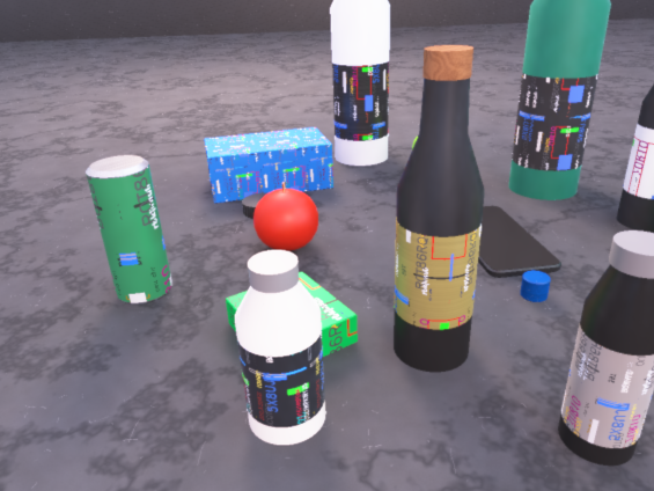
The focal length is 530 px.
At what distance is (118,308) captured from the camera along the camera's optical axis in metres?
0.501

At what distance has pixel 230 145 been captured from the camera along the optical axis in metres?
0.745

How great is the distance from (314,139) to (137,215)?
0.350 meters

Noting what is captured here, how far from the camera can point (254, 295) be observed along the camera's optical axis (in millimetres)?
316

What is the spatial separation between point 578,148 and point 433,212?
41.8 centimetres

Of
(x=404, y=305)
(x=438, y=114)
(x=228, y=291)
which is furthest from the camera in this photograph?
(x=228, y=291)

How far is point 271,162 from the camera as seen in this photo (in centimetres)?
72.3

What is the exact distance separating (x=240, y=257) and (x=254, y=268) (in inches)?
10.95

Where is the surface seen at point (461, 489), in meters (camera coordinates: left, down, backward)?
(-0.079, 0.144, -0.314)

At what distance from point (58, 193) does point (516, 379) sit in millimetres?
691

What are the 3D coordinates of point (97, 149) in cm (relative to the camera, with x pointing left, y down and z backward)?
(43.2, -18.0, -98.9)

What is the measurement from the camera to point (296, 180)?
0.743 meters

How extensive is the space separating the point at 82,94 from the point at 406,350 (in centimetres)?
144.0

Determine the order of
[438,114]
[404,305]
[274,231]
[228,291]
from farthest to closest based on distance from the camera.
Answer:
[274,231] → [228,291] → [404,305] → [438,114]

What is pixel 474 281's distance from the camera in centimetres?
38.4

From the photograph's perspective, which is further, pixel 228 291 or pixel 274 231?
pixel 274 231

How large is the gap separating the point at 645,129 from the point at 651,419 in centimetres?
34.4

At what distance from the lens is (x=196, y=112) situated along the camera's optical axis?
1.239m

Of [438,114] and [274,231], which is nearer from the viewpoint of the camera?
[438,114]

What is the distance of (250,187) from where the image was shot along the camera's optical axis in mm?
731

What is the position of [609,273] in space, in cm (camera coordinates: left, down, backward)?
(-15.5, 1.6, -29.0)

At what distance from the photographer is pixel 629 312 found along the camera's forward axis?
28.1cm
